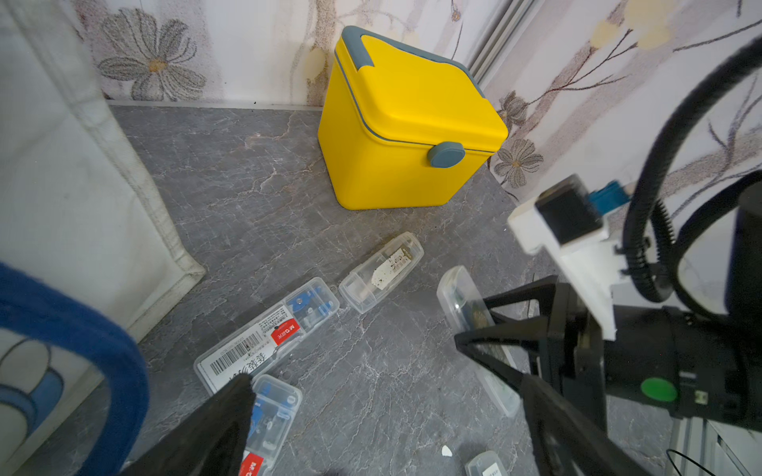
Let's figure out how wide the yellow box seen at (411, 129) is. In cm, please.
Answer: 22.3 cm, roughly.
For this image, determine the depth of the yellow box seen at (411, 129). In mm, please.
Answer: Close to 269 mm.
